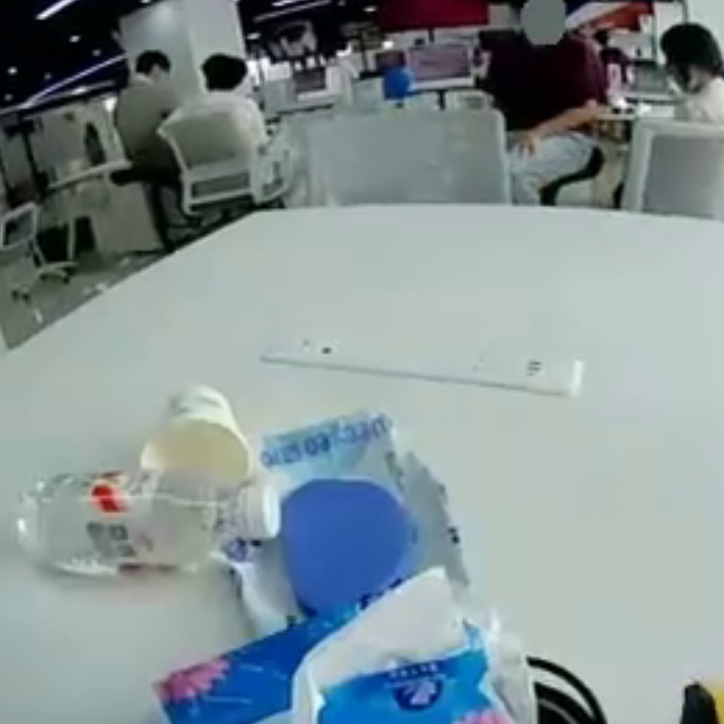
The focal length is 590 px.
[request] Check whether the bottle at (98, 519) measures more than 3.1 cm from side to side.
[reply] yes
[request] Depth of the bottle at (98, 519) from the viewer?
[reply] ~36.3 cm
